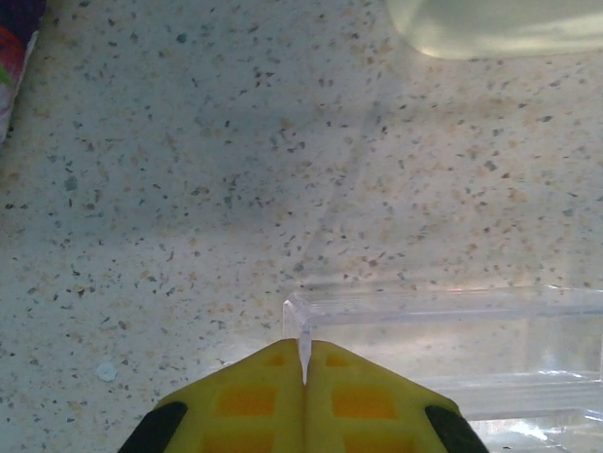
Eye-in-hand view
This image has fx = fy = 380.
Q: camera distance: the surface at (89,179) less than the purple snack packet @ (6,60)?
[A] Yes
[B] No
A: B
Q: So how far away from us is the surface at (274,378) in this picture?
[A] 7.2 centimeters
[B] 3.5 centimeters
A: A
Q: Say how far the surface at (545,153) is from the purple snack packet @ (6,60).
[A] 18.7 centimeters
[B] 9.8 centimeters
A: A
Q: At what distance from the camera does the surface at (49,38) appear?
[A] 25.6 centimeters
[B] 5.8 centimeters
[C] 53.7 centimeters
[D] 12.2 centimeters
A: D
